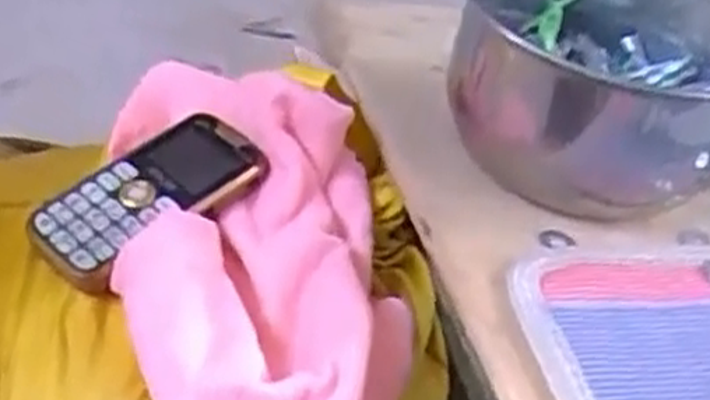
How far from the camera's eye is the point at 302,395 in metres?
0.460

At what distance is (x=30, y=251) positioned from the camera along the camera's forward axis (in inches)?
20.27

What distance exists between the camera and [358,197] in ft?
1.882

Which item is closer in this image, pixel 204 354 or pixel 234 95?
pixel 204 354

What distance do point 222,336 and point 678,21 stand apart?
0.364 meters

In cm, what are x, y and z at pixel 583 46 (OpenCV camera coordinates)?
(13.9, -9.3, 63.6)

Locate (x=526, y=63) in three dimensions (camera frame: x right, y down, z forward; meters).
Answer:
(0.089, -0.071, 0.544)

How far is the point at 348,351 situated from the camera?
18.49 inches

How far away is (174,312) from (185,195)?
76mm

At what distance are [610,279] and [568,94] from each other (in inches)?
3.76

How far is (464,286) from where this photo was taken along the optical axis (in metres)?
0.504

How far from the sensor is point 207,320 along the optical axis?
482 millimetres

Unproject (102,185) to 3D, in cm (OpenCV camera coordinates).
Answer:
(-13.3, -0.8, 53.7)

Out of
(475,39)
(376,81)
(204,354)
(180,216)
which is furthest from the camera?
(376,81)

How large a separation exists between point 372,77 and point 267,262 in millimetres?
191

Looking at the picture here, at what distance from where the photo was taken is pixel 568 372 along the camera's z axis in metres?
0.439

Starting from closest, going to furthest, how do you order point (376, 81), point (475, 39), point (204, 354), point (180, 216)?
1. point (204, 354)
2. point (180, 216)
3. point (475, 39)
4. point (376, 81)

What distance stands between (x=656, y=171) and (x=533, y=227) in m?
0.073

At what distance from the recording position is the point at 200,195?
0.537 meters

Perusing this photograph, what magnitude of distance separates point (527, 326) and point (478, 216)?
0.102 metres

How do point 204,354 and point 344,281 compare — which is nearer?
point 204,354

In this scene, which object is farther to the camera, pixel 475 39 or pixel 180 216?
pixel 475 39

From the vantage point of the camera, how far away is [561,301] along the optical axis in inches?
18.78
